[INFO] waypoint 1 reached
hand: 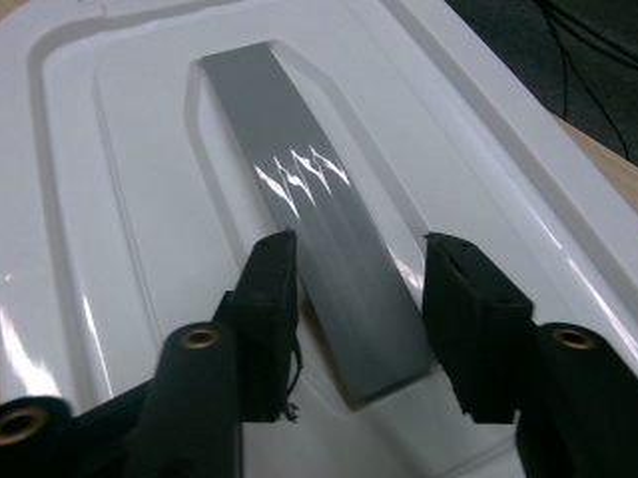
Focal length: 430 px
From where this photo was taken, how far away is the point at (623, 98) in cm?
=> About 121.5 centimetres.
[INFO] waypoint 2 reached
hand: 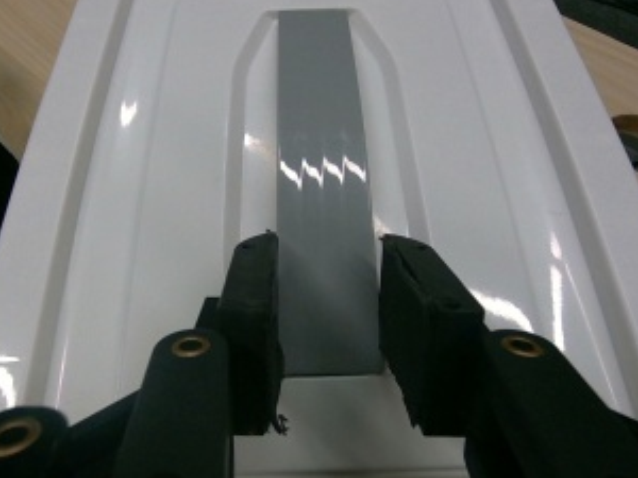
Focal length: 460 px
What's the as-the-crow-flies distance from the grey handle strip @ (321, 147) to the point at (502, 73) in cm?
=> My estimate is 8.5 centimetres.
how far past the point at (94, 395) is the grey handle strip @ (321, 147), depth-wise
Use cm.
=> 5.1 centimetres, approximately.
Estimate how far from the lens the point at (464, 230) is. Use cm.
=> Roughly 16.6 centimetres.
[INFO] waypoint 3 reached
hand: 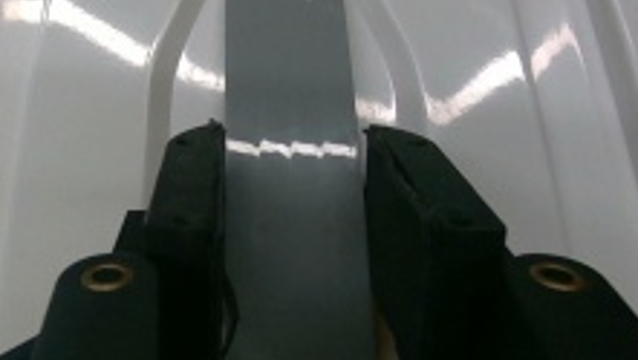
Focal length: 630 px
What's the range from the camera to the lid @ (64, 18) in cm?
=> It's about 16.4 centimetres away.
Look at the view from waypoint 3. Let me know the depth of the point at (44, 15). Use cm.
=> About 16.4 centimetres from the camera.
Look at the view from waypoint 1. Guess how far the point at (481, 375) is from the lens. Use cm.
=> It's about 7.7 centimetres away.
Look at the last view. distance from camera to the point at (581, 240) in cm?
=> It's about 14.6 centimetres away.
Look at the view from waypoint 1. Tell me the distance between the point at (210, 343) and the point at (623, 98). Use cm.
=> ~150.6 centimetres
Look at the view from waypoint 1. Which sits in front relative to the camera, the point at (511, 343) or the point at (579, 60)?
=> The point at (511, 343) is closest.
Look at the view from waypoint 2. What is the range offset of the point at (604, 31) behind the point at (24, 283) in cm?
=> I'd say 119.1 centimetres.
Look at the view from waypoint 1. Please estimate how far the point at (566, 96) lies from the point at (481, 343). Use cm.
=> They're about 138.9 centimetres apart.
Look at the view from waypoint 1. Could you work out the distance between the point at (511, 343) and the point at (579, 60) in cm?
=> Just about 152.6 centimetres.
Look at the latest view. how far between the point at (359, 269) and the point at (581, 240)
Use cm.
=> About 6.4 centimetres, straight-line.
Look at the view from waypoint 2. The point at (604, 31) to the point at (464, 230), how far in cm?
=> Roughly 148.4 centimetres.
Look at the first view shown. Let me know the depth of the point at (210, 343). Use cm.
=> It's roughly 6.9 centimetres from the lens.
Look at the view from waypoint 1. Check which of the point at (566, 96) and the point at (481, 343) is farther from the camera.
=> I'd go with the point at (566, 96).
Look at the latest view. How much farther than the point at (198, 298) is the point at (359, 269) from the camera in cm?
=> 2.9 centimetres, approximately.
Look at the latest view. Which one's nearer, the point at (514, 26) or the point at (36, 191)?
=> Looks like the point at (36, 191).
